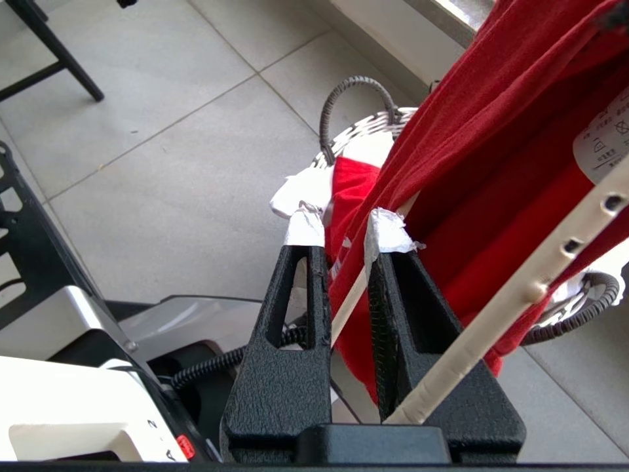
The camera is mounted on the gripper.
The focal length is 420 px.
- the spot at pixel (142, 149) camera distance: 106.5 centimeters
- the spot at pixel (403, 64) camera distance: 101.4 centimeters
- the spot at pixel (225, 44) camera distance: 118.8 centimeters
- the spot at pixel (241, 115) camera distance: 108.5 centimeters
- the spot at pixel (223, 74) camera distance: 114.4 centimeters
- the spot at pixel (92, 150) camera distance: 107.6 centimeters
